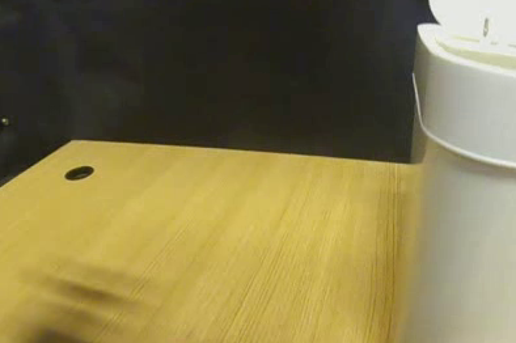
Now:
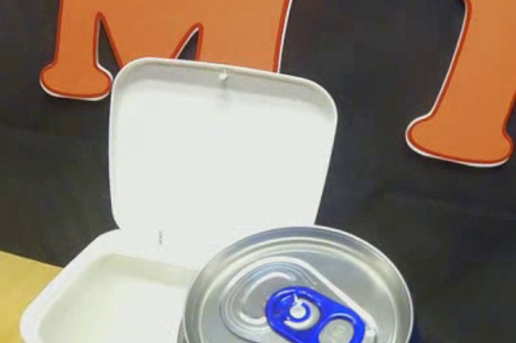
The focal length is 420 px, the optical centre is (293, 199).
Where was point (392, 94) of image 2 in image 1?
out of view
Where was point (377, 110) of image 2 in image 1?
out of view
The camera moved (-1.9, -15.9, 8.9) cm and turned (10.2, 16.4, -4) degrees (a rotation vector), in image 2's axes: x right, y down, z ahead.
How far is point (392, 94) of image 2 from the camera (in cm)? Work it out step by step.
Same point in image 1: out of view, so can't triangulate
Depth ≈ 48.5 cm
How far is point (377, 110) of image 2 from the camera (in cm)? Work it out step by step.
Same point in image 1: out of view, so can't triangulate
Depth ≈ 49.6 cm
